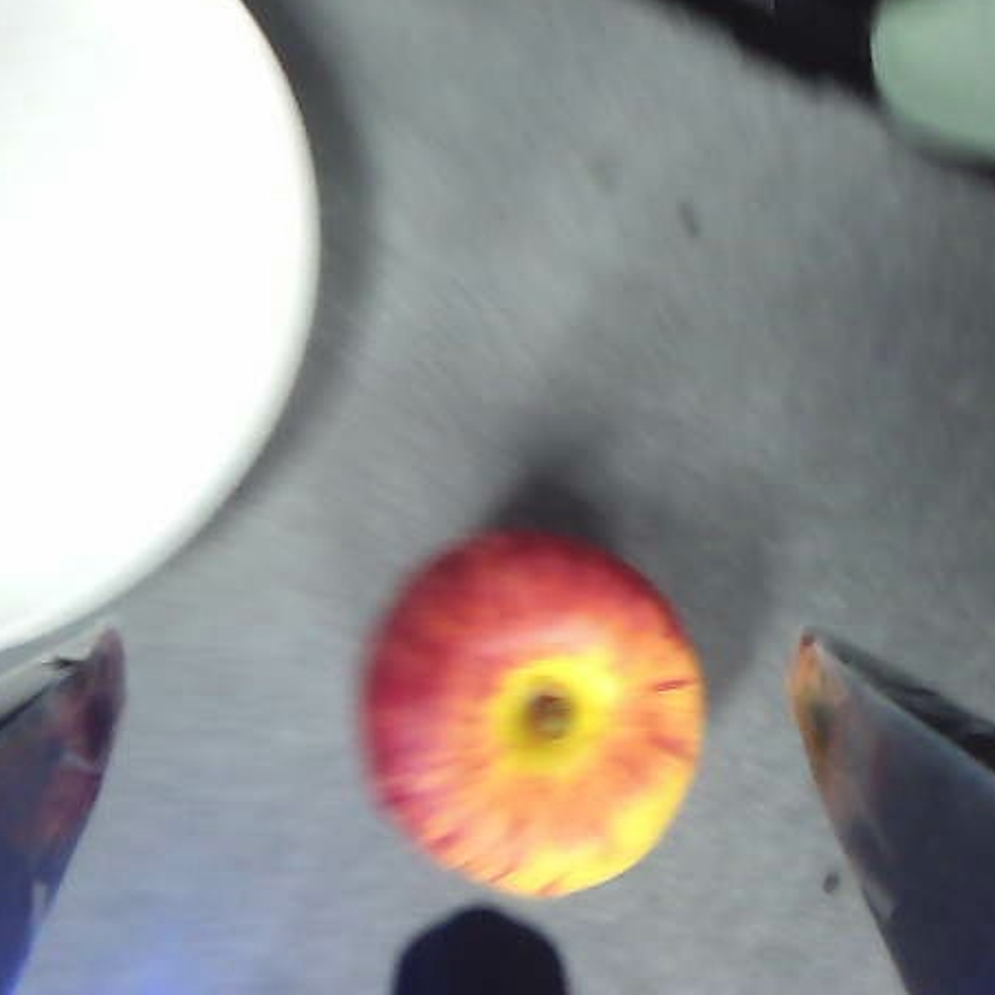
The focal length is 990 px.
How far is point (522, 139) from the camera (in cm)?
25.6
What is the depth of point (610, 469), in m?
0.248
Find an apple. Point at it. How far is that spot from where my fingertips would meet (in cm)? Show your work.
Where the fingertips would meet: pixel (463, 655), depth ~ 13.4 cm
Apple: pixel (538, 698), depth ~ 18.3 cm
Ahead = object depth - fingertip depth = 18.3 - 13.4 = 4.9 cm
Right of the fingertips ~ 1.4 cm
Down from the fingertips ~ 1.8 cm
Total distance = sqrt(ahead**2 + right**2 + down**2) = sqrt(4.9**2 + 1.4**2 + 1.8**2) = 5.4 cm
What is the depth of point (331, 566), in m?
0.248
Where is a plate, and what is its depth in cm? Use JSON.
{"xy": [34, 223], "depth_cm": 25.3}
